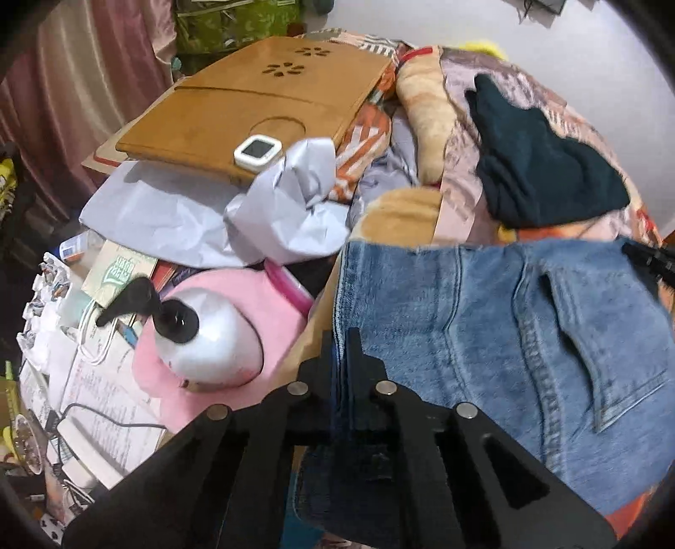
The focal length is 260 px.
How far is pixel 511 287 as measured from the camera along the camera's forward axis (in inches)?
4.99

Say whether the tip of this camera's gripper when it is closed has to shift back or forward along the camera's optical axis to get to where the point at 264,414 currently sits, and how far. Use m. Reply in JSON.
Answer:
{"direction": "back", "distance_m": 0.066}

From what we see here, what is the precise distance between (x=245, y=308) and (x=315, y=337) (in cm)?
11.9

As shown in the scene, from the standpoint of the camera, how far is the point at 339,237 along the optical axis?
0.842 ft

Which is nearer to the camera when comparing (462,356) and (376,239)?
(462,356)

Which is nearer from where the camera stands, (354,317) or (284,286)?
(354,317)

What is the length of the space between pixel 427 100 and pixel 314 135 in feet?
0.662

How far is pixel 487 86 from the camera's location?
304 mm

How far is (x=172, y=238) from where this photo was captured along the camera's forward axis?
0.290 meters

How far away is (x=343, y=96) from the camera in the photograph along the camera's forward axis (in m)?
0.326

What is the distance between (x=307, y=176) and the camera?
229mm

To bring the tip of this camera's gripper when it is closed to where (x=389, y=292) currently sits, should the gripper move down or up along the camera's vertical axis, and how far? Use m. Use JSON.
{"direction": "up", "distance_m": 0.025}

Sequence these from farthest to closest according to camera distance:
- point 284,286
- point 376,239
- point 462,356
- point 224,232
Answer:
point 224,232 > point 284,286 > point 376,239 > point 462,356

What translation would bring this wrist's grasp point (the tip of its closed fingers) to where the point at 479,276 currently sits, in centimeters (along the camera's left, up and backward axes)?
(-8.0, 3.3, -0.1)

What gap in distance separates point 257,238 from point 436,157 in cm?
21.9

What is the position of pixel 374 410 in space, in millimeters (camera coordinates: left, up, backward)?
(-11, -42, -71)

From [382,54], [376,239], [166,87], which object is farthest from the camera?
[166,87]

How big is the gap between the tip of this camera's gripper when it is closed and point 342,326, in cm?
1.7

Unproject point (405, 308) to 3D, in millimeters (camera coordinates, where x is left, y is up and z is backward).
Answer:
(-33, -18, -124)

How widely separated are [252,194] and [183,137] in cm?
17.1

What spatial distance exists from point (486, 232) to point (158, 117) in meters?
0.463

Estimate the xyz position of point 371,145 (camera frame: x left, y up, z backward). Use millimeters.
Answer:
(-48, 179, -333)

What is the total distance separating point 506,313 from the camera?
0.119 metres

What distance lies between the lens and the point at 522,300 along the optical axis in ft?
0.399

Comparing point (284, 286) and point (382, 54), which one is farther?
point (382, 54)

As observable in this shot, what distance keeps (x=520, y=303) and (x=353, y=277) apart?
0.099 meters

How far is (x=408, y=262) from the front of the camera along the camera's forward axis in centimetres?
14.0
